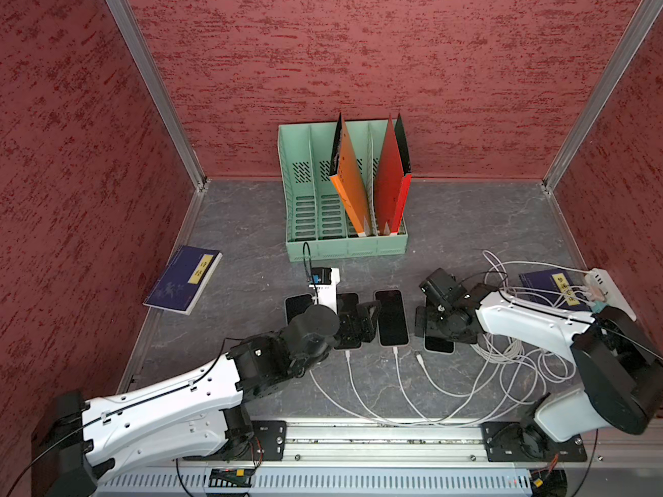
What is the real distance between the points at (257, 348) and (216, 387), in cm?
7.7
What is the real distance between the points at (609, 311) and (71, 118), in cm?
97.2
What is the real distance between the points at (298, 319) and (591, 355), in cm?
38.2
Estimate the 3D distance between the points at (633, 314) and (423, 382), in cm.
55.4
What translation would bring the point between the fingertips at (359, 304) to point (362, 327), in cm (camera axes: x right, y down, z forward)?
0.4, 1.7, -9.6
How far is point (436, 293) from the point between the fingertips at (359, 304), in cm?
15.6
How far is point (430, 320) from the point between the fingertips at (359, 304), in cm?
17.8
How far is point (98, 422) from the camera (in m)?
0.434
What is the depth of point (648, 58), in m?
0.865
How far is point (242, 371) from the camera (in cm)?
52.4
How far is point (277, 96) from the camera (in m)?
1.025
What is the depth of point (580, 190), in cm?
112.5
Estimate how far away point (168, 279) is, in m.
0.987
